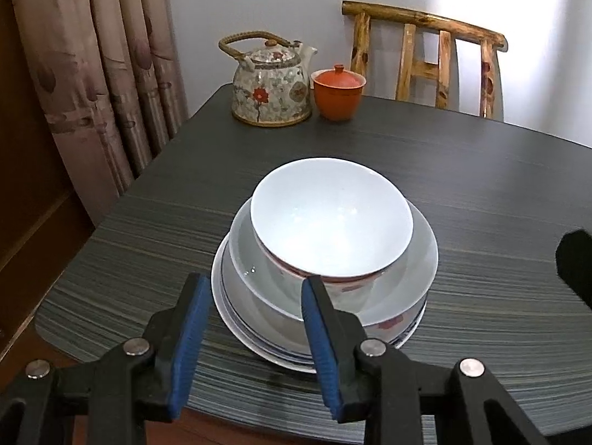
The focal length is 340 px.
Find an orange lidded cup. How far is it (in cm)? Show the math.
Pixel: (337, 94)
Edge pixels: (310, 82), (359, 102)
Span in the image = sqrt((359 - 310)^2 + (102 - 82)^2) = 53 px
Physical span ≈ 8.3 cm
Distance from the camera = focal length * physical span / span in the image = 340 * 8.3 / 53 = 53.2 cm
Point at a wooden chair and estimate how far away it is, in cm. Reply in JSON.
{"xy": [445, 70], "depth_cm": 64.5}
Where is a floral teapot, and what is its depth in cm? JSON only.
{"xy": [272, 86], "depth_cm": 48.5}
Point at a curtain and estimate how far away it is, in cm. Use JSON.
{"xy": [106, 6], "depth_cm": 64.5}
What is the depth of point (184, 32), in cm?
87.9
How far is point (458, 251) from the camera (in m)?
0.309
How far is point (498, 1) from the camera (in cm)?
53.9
